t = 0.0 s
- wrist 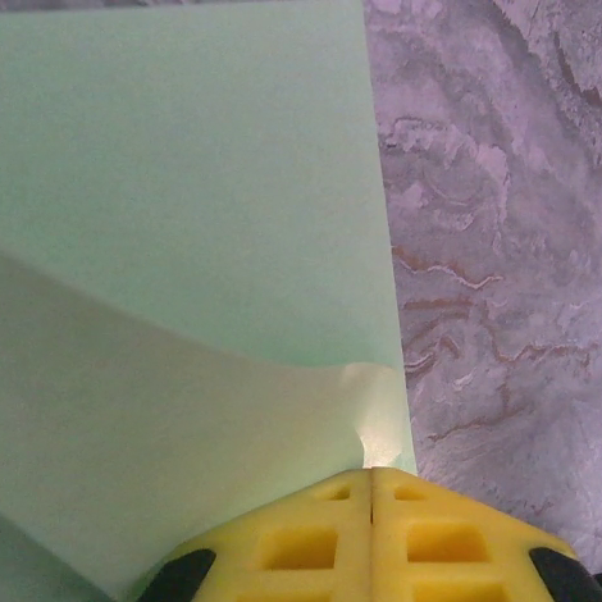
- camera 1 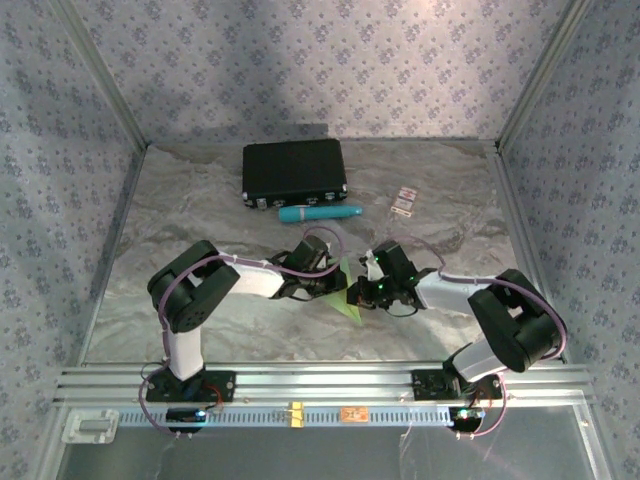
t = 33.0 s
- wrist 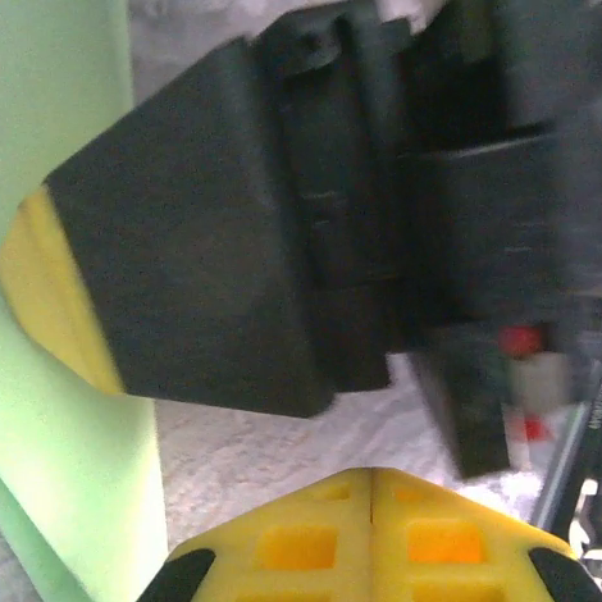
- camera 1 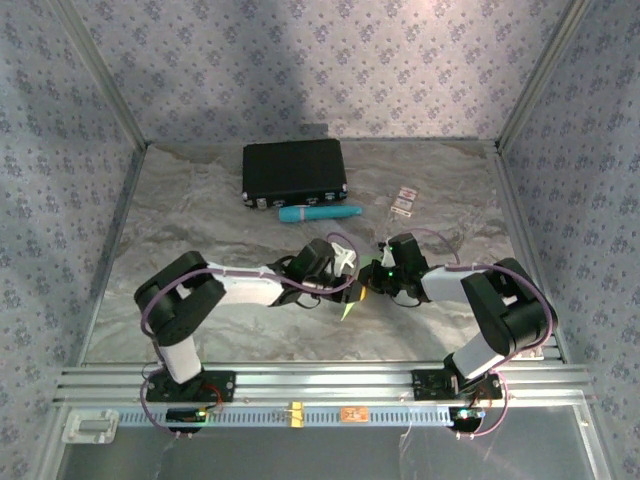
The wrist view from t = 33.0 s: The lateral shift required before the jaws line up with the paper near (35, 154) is 75mm left.
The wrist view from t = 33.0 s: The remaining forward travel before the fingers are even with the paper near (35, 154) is 46mm.
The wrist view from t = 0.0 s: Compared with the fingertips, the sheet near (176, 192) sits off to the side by 23mm left.
